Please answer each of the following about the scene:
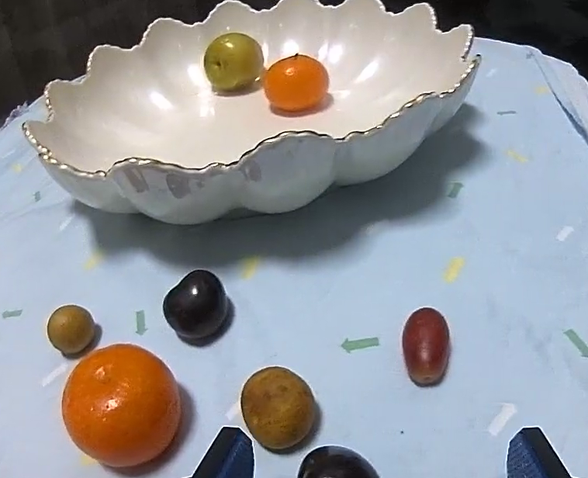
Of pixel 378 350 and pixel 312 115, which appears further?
pixel 312 115

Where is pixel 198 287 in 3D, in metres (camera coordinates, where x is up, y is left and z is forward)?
(-0.019, 0.039, 0.192)

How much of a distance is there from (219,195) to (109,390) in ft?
0.311

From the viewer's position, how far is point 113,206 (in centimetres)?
23.5

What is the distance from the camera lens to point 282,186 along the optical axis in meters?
0.201

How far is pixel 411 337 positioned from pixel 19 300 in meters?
0.211

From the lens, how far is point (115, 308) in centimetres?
22.1

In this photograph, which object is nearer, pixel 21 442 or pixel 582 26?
pixel 21 442

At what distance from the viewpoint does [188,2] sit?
69.8cm

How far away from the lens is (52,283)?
243mm

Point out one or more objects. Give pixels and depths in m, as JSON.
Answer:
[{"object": "wavy-edged shiny white bowl", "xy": [188, 193], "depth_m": 0.201}, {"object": "yellow-green round fruit", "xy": [234, 61], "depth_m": 0.352}, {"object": "small orange round fruit", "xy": [297, 84], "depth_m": 0.315}]

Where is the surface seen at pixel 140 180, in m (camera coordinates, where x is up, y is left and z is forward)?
(0.025, 0.064, 0.191)

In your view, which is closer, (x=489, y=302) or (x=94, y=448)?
(x=94, y=448)

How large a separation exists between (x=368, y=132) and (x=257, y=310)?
89mm

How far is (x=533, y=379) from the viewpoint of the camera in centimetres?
15.6

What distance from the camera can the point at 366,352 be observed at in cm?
18.0

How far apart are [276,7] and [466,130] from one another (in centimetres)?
20.9

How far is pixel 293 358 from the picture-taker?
0.184 metres
